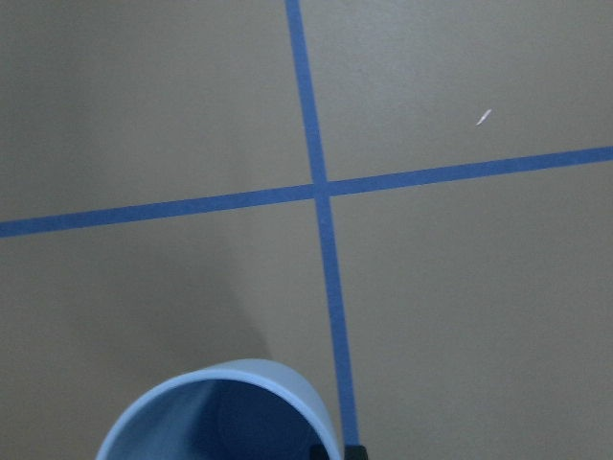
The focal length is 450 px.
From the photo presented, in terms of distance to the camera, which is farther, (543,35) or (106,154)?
(543,35)

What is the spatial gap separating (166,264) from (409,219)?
161 millimetres

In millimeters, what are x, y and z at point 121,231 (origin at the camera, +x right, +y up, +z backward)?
(-119, 1, -286)

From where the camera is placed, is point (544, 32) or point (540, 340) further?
point (544, 32)

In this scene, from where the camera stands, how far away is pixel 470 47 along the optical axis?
1.034 feet

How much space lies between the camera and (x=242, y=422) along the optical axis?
0.871 feet

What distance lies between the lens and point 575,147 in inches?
12.21

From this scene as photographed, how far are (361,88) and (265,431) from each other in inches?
9.06

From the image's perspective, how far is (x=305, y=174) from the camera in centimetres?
29.7

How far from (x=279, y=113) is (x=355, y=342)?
16.0 centimetres

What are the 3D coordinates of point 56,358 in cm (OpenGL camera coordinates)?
(-15.4, -7.8, -27.3)

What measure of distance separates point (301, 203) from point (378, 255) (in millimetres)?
61

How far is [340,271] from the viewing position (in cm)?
29.0

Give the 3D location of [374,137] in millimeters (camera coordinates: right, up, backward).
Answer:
(46, 65, -303)

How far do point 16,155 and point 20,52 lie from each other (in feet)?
0.235

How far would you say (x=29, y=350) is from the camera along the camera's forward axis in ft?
0.896

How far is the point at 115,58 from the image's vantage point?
300 mm

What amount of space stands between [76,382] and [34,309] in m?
0.053

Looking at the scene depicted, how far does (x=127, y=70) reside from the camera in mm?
299

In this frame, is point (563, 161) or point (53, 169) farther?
point (563, 161)

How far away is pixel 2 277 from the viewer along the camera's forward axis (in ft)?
0.912
